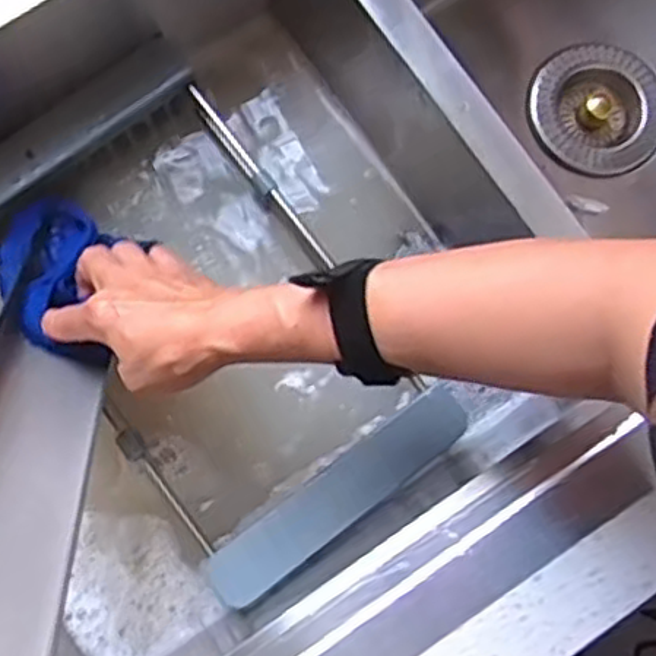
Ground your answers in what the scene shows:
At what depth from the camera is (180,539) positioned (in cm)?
60.2

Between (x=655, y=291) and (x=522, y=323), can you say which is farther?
(x=522, y=323)

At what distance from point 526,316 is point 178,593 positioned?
0.34m

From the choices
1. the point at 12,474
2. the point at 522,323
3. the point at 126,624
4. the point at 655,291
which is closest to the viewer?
the point at 655,291

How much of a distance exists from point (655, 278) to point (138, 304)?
274 millimetres

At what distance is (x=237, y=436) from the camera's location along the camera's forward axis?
61.3 cm

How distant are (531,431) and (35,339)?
0.33m

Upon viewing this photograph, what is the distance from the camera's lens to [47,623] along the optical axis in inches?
14.17

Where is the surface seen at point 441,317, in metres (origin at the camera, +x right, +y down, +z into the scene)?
(0.051, -0.005, 0.397)

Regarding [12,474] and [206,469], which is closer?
[12,474]

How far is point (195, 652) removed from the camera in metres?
0.59

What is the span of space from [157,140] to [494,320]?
1.155ft

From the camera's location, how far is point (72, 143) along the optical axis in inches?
23.33

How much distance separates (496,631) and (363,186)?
32.9cm

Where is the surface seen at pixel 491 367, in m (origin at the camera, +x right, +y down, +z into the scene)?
(0.073, 0.017, 0.396)

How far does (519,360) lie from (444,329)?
36mm

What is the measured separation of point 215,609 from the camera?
591mm

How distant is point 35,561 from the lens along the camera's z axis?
15.35 inches

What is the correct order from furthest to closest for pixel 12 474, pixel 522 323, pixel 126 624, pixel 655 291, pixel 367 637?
pixel 367 637 → pixel 126 624 → pixel 12 474 → pixel 522 323 → pixel 655 291

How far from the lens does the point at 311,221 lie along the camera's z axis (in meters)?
0.67

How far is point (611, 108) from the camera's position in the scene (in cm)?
73.3

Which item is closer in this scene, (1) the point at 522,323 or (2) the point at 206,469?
(1) the point at 522,323

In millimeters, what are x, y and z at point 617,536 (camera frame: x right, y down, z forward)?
(149, 108, 463)
